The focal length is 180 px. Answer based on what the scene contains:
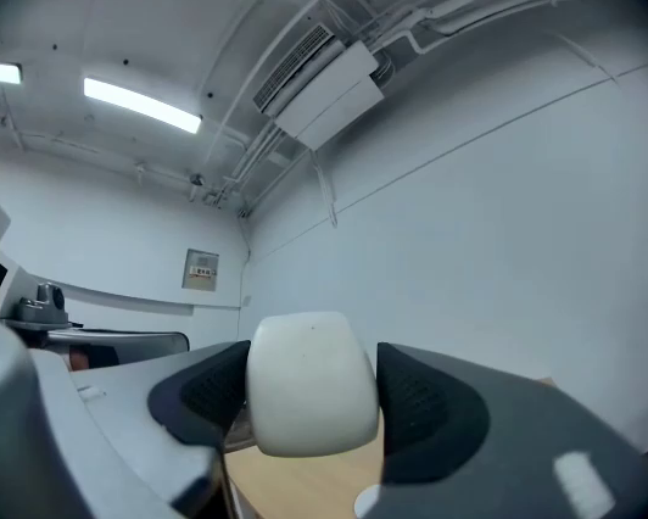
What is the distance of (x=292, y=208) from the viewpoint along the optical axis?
1966mm

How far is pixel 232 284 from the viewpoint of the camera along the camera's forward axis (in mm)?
2299

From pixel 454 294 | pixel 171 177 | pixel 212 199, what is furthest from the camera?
pixel 212 199

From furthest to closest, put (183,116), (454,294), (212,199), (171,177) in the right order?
(212,199) → (171,177) → (183,116) → (454,294)

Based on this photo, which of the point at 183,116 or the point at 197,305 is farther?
the point at 197,305

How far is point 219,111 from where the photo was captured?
134.4 cm

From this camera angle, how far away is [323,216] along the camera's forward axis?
1609 mm

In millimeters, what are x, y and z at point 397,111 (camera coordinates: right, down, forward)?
(626, -1232, 1240)

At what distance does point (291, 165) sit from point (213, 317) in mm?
2062

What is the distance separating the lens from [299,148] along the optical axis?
197.7cm

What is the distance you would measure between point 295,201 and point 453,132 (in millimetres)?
1573

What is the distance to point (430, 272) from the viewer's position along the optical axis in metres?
0.925

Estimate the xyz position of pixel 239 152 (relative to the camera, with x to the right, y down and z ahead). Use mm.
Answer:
(-969, -1231, 1829)

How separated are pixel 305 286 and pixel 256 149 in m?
1.516

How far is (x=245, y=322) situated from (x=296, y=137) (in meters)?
2.177

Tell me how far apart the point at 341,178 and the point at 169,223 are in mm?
2168

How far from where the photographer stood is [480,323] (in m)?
0.704

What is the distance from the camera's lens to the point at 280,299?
5.987 feet

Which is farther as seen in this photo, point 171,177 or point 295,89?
point 171,177

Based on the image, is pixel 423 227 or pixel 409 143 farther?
pixel 409 143

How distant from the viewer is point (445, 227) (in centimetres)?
90.5

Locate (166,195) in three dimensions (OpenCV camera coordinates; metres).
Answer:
(-2.110, -0.857, 1.928)

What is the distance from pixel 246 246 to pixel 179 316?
51.32 inches
